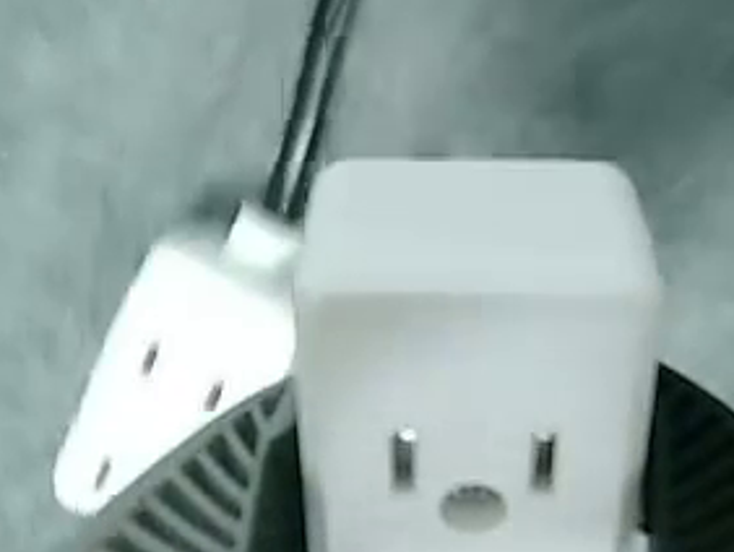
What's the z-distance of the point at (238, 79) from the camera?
0.187 m

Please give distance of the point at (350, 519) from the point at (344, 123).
0.082 m

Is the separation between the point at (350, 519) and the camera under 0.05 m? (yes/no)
no

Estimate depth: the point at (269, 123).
0.188 m

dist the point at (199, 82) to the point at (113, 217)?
0.030 m

